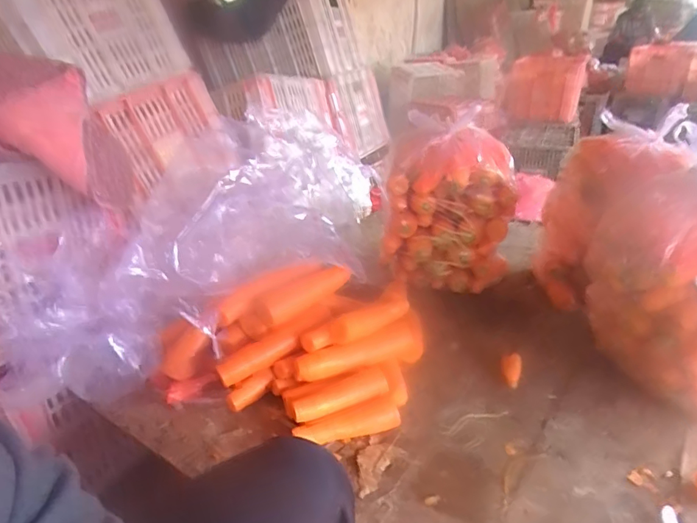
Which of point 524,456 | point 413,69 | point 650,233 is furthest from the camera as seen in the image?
point 413,69

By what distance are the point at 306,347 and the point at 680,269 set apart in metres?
0.480

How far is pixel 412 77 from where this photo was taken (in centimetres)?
258.6

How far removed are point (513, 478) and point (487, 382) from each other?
172 millimetres

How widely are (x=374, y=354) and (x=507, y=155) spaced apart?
1.536ft

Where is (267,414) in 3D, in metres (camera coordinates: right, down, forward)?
(-0.119, 0.223, 0.712)

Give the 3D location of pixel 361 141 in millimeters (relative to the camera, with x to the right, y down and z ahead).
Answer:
(46, -420, 1710)

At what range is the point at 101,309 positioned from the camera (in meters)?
0.791

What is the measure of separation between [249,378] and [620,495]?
0.498m

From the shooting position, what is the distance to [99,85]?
963 millimetres

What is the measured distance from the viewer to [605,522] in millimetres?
552

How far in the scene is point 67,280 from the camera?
73.4 centimetres

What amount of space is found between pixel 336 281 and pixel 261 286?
0.125m

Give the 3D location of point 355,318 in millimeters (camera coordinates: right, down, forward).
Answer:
(10, 84, 720)

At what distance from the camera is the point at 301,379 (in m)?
0.705

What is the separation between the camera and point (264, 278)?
0.784 metres

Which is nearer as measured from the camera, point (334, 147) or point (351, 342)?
point (351, 342)

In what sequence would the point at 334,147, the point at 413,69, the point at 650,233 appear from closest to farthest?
the point at 650,233, the point at 334,147, the point at 413,69

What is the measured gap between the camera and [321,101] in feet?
5.254

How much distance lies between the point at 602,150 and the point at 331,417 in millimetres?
642

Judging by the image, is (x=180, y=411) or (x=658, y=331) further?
(x=180, y=411)

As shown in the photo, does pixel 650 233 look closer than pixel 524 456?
Yes

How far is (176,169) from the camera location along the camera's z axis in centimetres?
87.7
